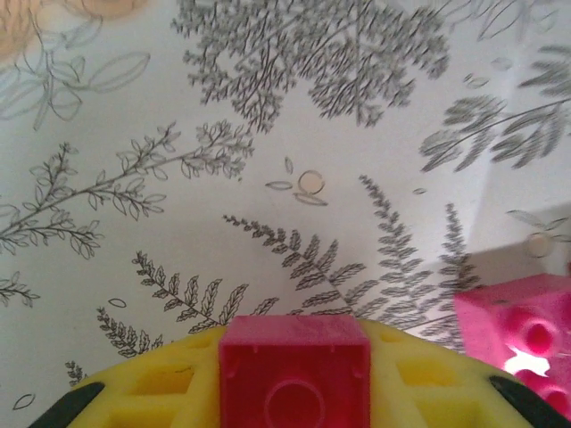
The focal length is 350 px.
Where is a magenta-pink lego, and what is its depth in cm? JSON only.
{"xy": [294, 375], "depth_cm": 7.0}
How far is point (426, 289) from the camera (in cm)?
10.5
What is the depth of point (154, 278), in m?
0.104
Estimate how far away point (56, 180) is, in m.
0.104
